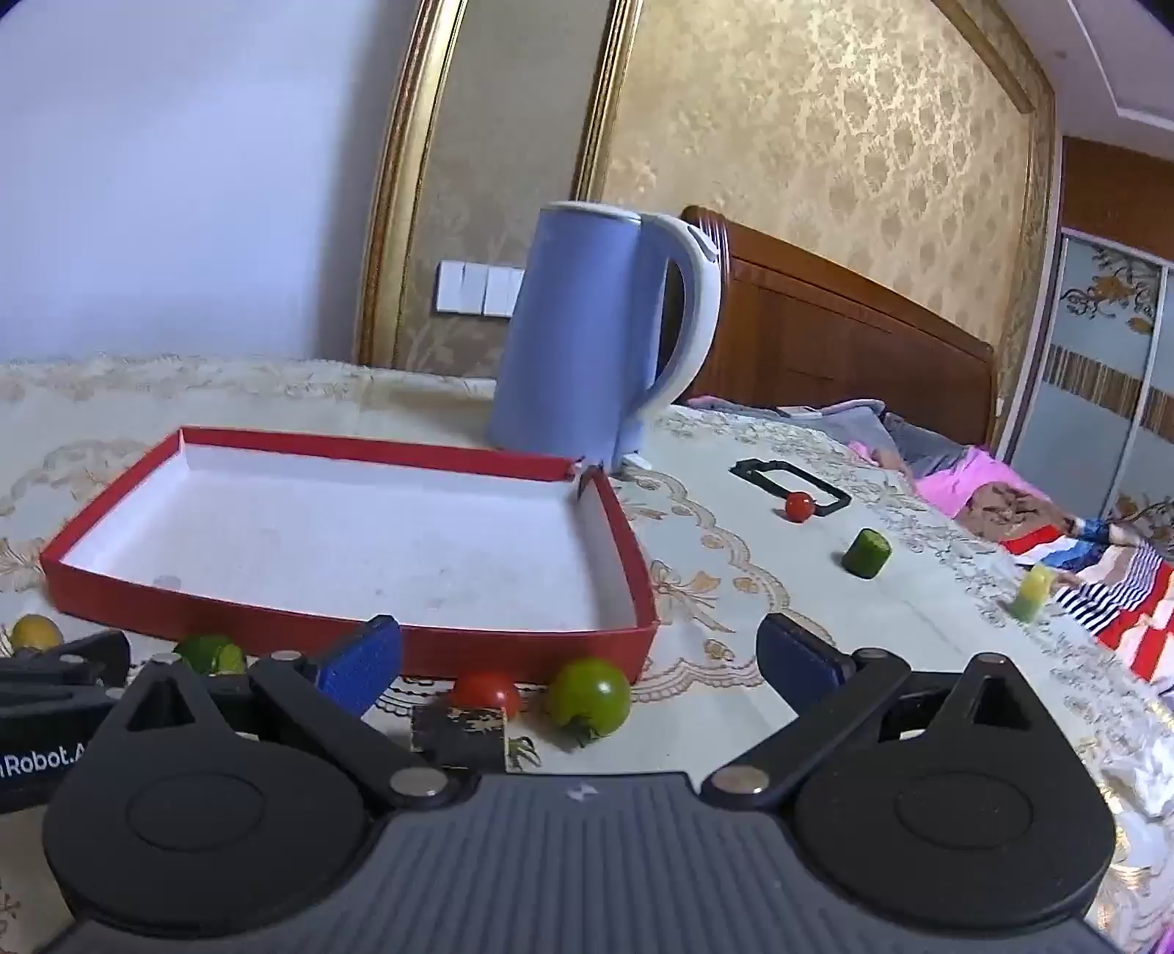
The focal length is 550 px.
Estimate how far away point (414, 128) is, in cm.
73.7
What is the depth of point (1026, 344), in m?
2.066
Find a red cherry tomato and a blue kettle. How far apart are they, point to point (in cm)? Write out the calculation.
Red cherry tomato: at (478, 690), depth ≈ 19.3 cm
Blue kettle: at (577, 392), depth ≈ 43.6 cm
Offset in the image plane ≈ 15.7 cm
Depth offset = 43.6 - 19.3 = 24.3 cm
Total distance = √(offset in the image plane² + depth offset²) = √(15.7² + 24.3²) = 28.9 cm
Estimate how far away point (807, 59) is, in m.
1.041
